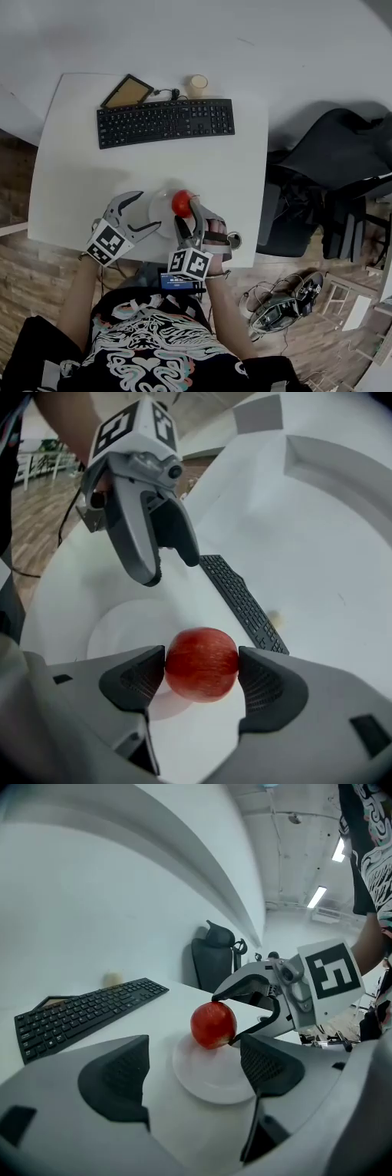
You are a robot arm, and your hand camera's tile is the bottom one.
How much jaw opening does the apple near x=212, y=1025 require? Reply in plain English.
The apple near x=212, y=1025 measures 7.1 centimeters across.
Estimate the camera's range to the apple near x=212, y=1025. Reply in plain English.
From the viewpoint of this photo, the apple near x=212, y=1025 is 15.8 centimeters away.
